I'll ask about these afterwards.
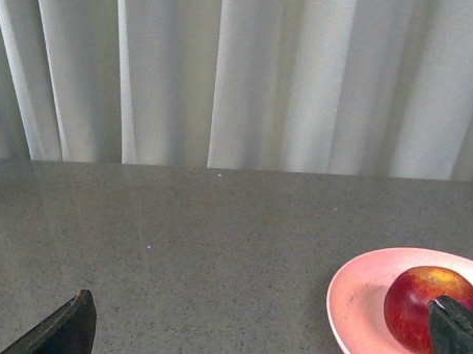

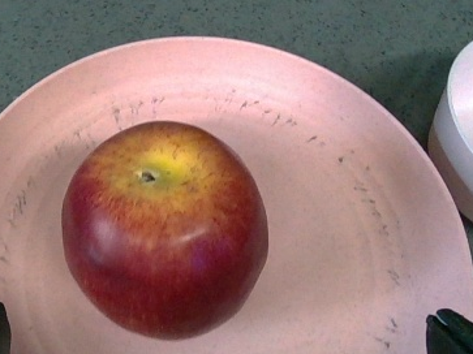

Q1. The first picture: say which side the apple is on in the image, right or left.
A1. right

